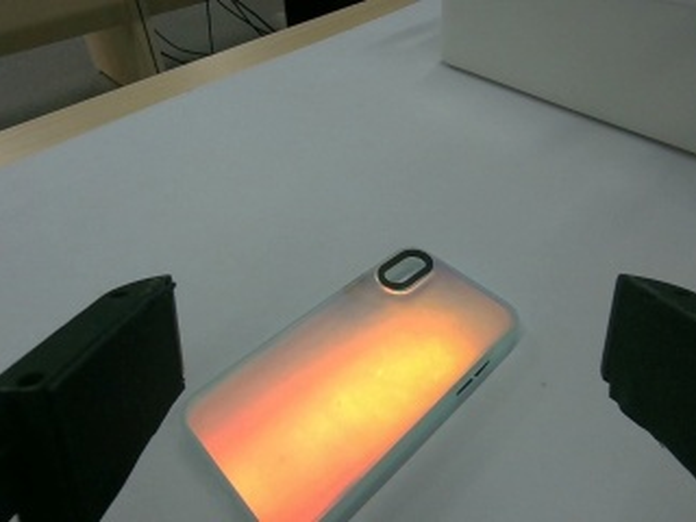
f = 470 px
Are the camera and the surface at 668,338 less than 9 centimeters apart? Reply YES or NO.
Answer:
YES.
Which sits further from the lens, the phone case seen at 357,386 or the surface at 481,105? Answer in a sentence.
Answer:
Between the surface at 481,105 and the phone case seen at 357,386, the object deeper in the scene is the surface at 481,105.
Quick one: depth of the surface at 185,177? Answer in a sentence.
Answer:
The surface at 185,177 lies at roughly 31.7 centimeters from the camera.
Tell me the distance from the camera to the surface at 457,329. Answer in a sentence.
Answer:
From the viewpoint of this photo, the surface at 457,329 is 22.4 centimeters away.
Looking at this photo, is the surface at 394,116 or the surface at 453,309 farther from where the picture was taken? Answer in a sentence.
Answer:
From the camera's viewpoint, the farther of the surface at 394,116 and the surface at 453,309 is the surface at 394,116.
How far does the surface at 668,338 sit from the phone case seen at 357,386? Answer in a sentence.
Answer:
The 3D distance between the phone case seen at 357,386 and the surface at 668,338 comes to 14.8 centimeters.
What is the distance between the camera and the surface at 333,153? Answer in a sentence.
Answer:
The surface at 333,153 appears at a camera distance of 33.8 centimeters.
